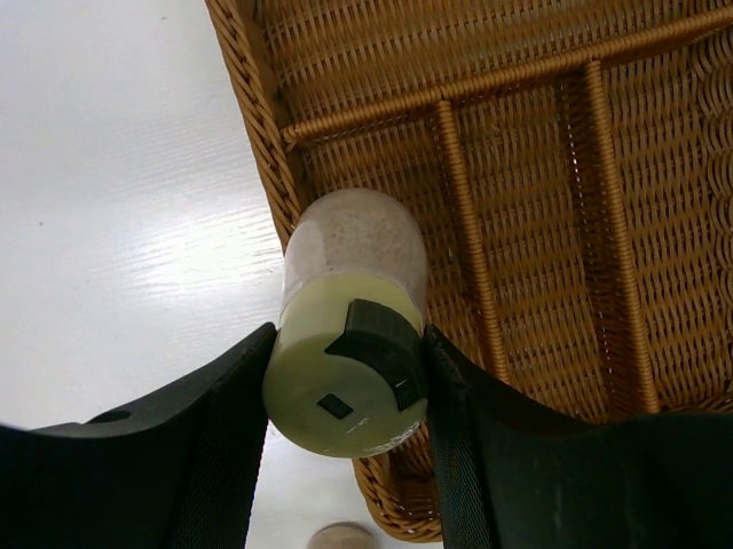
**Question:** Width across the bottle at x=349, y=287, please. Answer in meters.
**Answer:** 0.043 meters.

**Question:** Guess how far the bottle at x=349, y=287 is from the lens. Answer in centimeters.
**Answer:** 13.1 centimeters.

